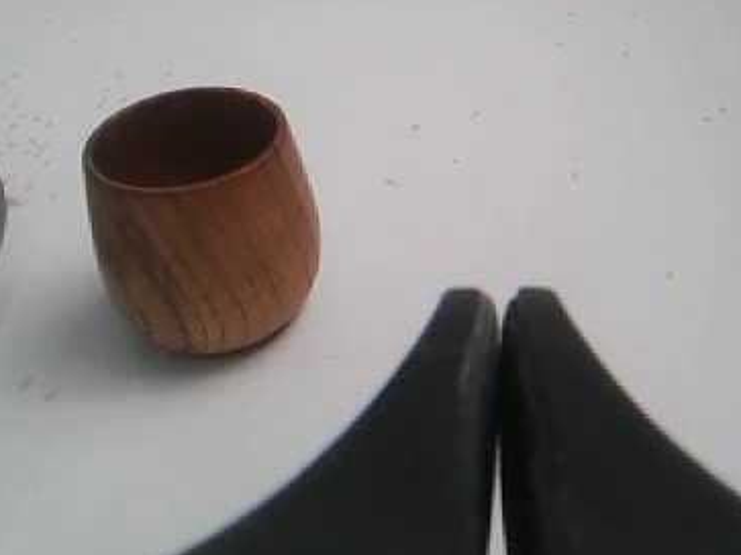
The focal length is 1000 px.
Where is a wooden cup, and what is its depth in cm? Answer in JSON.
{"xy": [203, 213], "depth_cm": 31.7}
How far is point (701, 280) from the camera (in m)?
0.387
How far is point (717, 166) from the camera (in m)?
0.448
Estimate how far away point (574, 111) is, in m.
0.490
